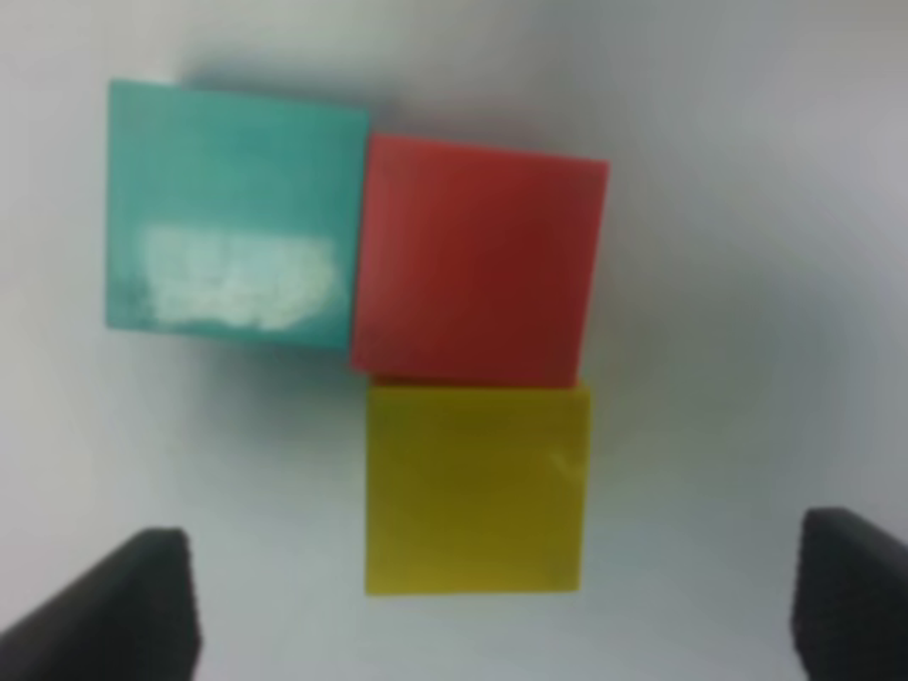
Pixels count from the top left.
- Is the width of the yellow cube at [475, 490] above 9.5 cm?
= no
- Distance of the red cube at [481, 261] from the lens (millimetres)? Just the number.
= 147
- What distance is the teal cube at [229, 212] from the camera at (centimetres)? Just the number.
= 14.3
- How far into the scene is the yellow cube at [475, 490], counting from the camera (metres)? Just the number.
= 0.156
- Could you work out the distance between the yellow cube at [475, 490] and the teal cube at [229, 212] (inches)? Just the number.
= 2.5
